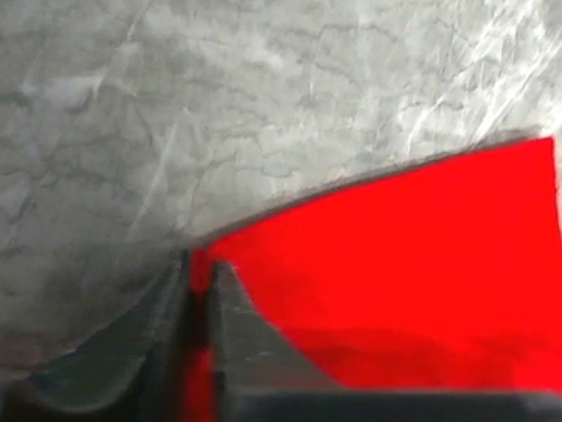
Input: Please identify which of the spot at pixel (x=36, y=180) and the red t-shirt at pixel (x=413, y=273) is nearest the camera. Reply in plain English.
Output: Comparing the spot at pixel (x=36, y=180) and the red t-shirt at pixel (x=413, y=273), the smaller distance from the camera belongs to the spot at pixel (x=36, y=180).
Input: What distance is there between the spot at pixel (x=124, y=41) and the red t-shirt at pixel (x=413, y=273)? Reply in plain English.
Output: The segment joining the spot at pixel (x=124, y=41) and the red t-shirt at pixel (x=413, y=273) has a length of 11.3 cm.
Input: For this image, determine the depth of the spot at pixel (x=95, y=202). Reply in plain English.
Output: The camera sees the spot at pixel (x=95, y=202) at a depth of 13.5 cm.
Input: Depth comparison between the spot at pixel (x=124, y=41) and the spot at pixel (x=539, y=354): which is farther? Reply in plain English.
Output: Between the spot at pixel (x=539, y=354) and the spot at pixel (x=124, y=41), the one that lies farther from the camera is the spot at pixel (x=539, y=354).
